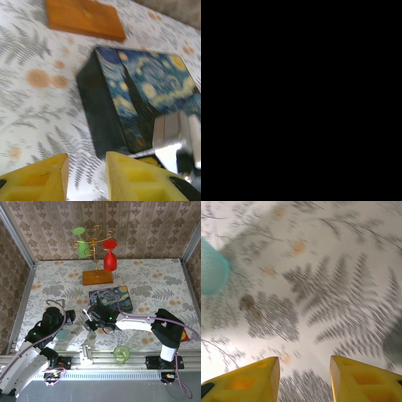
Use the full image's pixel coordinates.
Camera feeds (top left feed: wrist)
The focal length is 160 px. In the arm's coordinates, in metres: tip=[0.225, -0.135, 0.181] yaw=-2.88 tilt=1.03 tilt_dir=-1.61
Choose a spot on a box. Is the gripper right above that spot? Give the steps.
Box: at (137, 92)
Spot straight below the gripper: (34, 178)
Offset right in the picture ≈ 0.130 m
Offset up in the picture ≈ 0.123 m
Picture right, in the arm's axes = (cos(yaw), sin(yaw)) = (cos(-2.88), sin(-2.88)) = (-0.966, -0.259)
Picture up, in the arm's axes = (-sin(yaw), cos(yaw)) = (0.259, -0.966)
Move = offset right × picture right + offset up × picture up = 0.130 × (-0.966, -0.259) + 0.123 × (0.259, -0.966) = (-0.094, -0.152) m
Target = tip + move = (0.225, -0.135) + (-0.094, -0.152) = (0.131, -0.287) m
Distance to move = √((-0.094)² + (-0.152)²) = 0.179 m
Lined up (within 0.02 m)? 0.179 ≥ 0.02, so no
